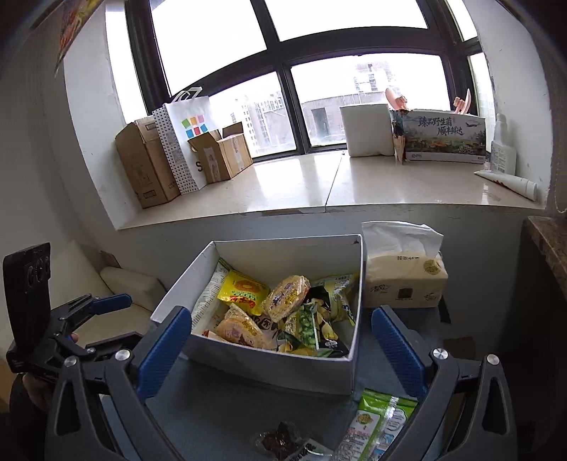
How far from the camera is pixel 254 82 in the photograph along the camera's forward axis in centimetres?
77.7

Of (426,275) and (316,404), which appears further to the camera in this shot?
(426,275)

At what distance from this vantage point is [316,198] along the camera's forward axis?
455 mm

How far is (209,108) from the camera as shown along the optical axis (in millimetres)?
861

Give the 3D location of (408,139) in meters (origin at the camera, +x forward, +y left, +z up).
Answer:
(0.502, -0.378, 0.311)

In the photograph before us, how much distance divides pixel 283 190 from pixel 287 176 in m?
0.129

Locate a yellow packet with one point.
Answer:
(242,288)

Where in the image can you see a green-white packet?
(375, 425)

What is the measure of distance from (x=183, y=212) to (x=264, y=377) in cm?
54.9

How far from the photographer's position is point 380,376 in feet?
0.779

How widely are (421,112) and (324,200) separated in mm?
425

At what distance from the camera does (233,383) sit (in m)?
0.286

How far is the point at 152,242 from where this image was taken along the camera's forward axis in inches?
27.71

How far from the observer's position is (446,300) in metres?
0.419

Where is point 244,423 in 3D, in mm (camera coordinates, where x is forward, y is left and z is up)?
(227, 49, -247)

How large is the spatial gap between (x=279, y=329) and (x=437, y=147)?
0.654 metres

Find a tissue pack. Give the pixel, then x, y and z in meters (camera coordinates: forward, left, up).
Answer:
(403,281), at (0.281, -0.183, -0.052)

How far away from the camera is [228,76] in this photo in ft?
2.506

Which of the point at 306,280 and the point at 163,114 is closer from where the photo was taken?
the point at 306,280

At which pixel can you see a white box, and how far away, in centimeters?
(269, 369), 22.8 centimeters

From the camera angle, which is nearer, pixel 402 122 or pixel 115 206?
pixel 402 122

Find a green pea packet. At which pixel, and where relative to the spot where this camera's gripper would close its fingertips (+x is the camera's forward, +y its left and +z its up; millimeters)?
(306, 324), offset (115, -31, -56)
